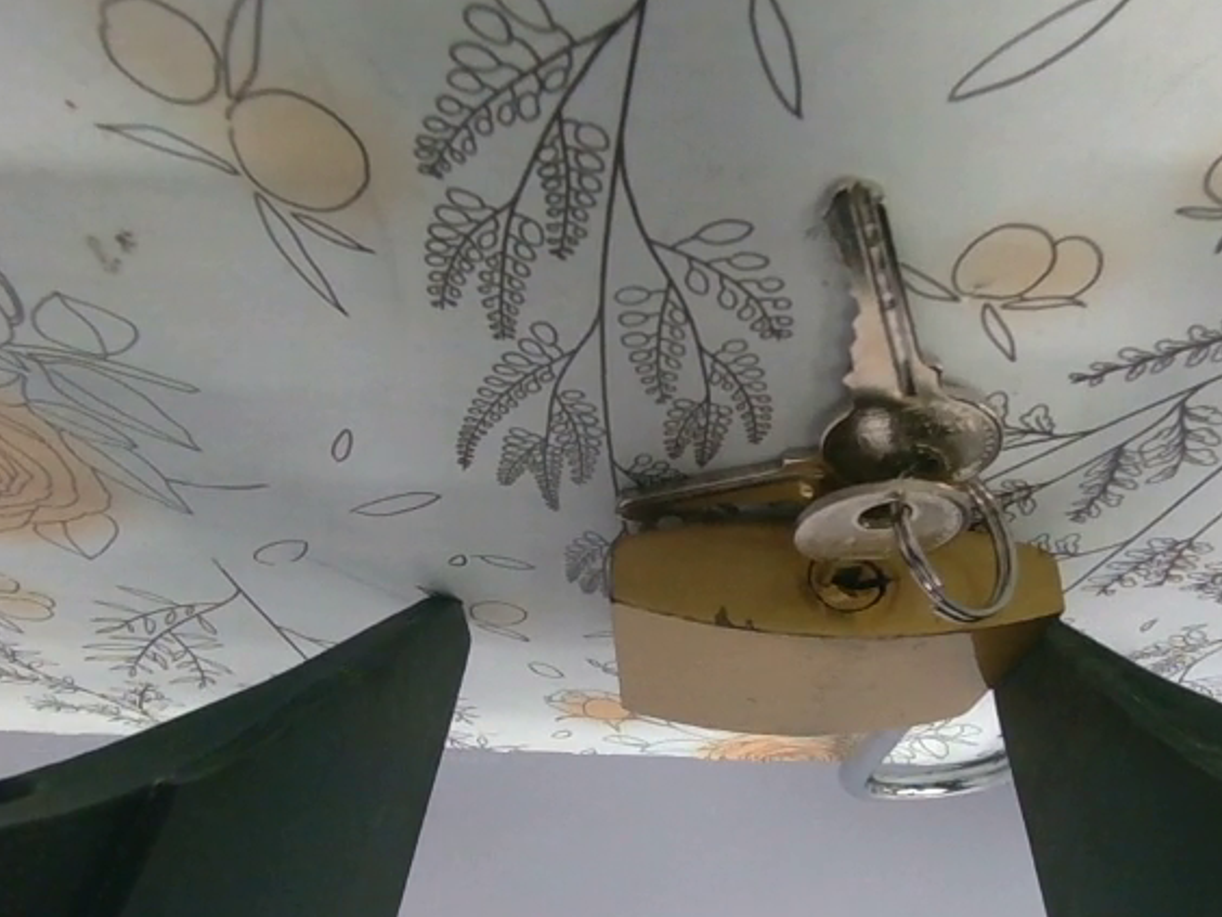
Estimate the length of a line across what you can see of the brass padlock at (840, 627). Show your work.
Actual size ~ 5.6 cm
Opposite edges: (614, 627), (1041, 627)
Size in pixels = 1041 - 614 = 427 px
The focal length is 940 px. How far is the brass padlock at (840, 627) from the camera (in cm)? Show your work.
Depth = focal length * actual size / size in pixels = 940 * 5.6 / 427 = 12.3 cm
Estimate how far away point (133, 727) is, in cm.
20.3
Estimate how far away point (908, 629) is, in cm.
11.5
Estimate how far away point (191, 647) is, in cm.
16.3
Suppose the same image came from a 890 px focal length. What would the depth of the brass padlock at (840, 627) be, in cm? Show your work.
Depth = focal length * actual size / size in pixels = 890 * 5.6 / 427 = 11.7 cm
